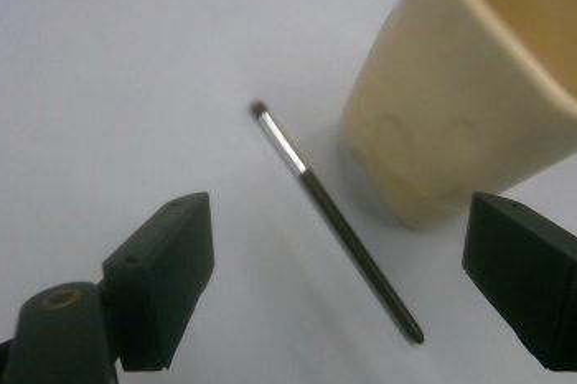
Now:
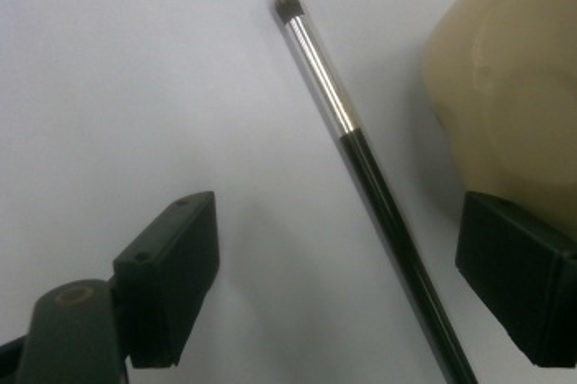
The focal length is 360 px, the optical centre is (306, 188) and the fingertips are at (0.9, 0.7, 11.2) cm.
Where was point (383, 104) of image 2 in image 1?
[322, 154]
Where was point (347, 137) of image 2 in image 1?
[302, 175]
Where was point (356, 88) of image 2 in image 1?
[305, 147]
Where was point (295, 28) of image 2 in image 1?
[264, 119]
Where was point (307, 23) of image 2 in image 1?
[272, 116]
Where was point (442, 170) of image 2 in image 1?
[366, 190]
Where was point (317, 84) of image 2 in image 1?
[280, 147]
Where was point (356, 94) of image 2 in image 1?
[305, 150]
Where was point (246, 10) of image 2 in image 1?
[231, 111]
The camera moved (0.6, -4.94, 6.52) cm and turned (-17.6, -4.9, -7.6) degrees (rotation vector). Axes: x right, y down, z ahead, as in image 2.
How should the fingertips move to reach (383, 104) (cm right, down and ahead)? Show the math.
Match in image 1: (322, 154)
Lens distortion: small
With the camera's turn undone = (322, 154) rotated by (17.6, 4.9, 7.6) degrees = (368, 40)
Disparity in y = 40 - 104 = -64 px
Pixels from centre = 40 - 188 = -148 px
Depth = (focal length × move down - pixels from centre × move ahead) / disparity = (360 × (-4.94) - (-148) × 6.52) / (-64) = (-1778.4 - (-964.96)) / (-64) = -813.44 / (-64) = 12.7 cm
Right of the camera = (x - centre x) × depth / focal length = (383 - 306) × 12.7 / 360 = 2.7 cm
Down from the camera = (y - centre y) × depth / focal length = (104 - 188) × 12.7 / 360 = -3.0 cm
From the fingertips = (right, down, depth) - fingertips = (2.7, -3.0, 12.7) - (0.9, 0.7, 11.2) = (1.8, -3.7, 1.5) cm
Would the fingertips close on that exact spot? no
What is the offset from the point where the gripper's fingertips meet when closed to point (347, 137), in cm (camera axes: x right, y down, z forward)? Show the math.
Match in image 1: (302, 175)
Lens distortion: small
With the camera's turn undone = (302, 175) rotated by (17.6, 4.9, 7.6) degrees = (343, 61)
Disparity in y = 61 - 137 = -76 px
Pixels from centre = 61 - 188 = -127 px
Depth = (focal length × move down - pixels from centre × move ahead) / disparity = (360 × (-4.94) - (-127) × 6.52) / (-76) = (-1778.4 - (-828.04)) / (-76) = -950.36 / (-76) = 12.5 cm
Right of the camera = (x - centre x) × depth / focal length = (347 - 306) × 12.5 / 360 = 1.4 cm
Down from the camera = (y - centre y) × depth / focal length = (137 - 188) × 12.5 / 360 = -1.8 cm
From the fingertips = (right, down, depth) - fingertips = (1.4, -1.8, 12.5) - (0.9, 0.7, 11.2) = (0.5, -2.5, 1.3) cm
Would the fingertips close on that exact spot? no
